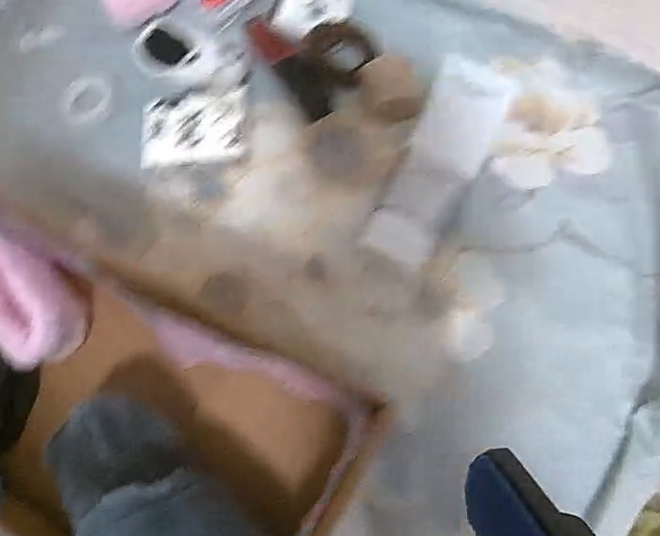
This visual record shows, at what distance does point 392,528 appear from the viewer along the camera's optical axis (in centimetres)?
26.2

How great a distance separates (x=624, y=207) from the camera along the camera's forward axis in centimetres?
29.7

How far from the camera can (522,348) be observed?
28.1 cm

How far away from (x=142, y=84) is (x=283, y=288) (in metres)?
0.16

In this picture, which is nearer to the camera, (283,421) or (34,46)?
(283,421)

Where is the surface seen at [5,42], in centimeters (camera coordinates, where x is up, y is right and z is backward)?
(17.9, -24.2, -35.1)

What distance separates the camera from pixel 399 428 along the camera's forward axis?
10.80 inches

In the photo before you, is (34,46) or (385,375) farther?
(34,46)

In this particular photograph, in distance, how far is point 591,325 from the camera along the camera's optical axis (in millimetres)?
282

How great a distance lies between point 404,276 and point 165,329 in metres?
0.13

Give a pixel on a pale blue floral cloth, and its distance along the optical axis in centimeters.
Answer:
(638,256), 28.9 centimeters

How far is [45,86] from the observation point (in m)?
0.34

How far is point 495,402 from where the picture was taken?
0.902 ft

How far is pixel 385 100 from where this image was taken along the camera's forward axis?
30.9cm

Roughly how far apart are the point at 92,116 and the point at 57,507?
244 millimetres

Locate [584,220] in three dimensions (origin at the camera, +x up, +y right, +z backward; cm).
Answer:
(2.7, 14.7, -29.6)

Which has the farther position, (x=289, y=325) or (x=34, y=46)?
(x=34, y=46)

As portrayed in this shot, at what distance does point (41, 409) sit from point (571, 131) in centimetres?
35.4
